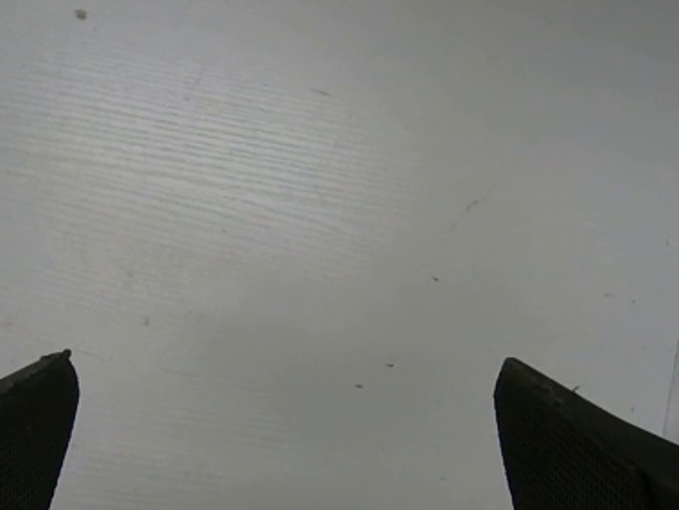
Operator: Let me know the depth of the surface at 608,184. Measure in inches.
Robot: approx. 17.1 in
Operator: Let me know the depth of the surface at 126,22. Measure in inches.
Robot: approx. 16.0 in
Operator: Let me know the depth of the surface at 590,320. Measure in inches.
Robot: approx. 16.8 in
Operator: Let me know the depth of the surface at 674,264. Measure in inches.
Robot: approx. 17.2 in
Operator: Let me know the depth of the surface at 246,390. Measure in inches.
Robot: approx. 15.7 in
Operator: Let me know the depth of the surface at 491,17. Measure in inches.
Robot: approx. 17.1 in
